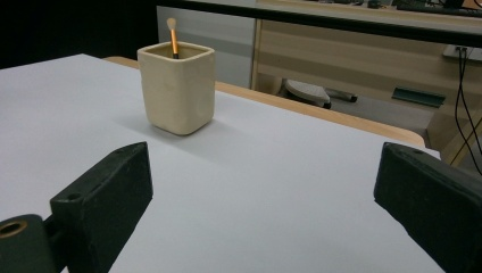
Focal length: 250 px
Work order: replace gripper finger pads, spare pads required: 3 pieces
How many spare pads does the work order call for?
3 pieces

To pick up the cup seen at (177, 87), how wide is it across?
3.7 inches

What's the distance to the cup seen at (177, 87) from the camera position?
11.6 inches

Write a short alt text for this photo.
Gripper jaws facing a holder on a white table

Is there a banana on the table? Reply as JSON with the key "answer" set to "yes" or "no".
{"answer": "no"}

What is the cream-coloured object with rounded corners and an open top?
A cup-like holder

